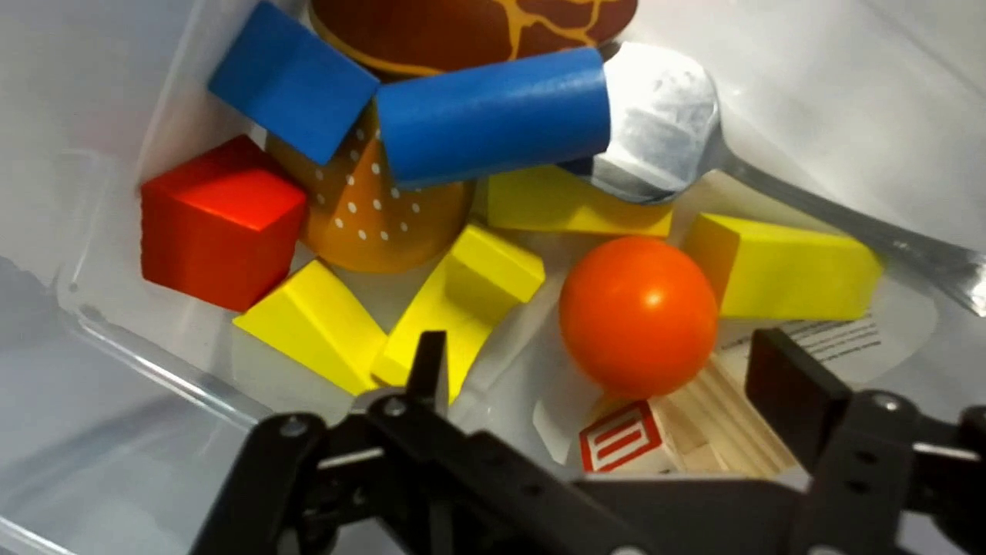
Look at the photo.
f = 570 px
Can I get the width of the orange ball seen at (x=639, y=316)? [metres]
0.048 m
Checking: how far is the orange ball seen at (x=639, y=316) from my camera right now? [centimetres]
16.1 cm
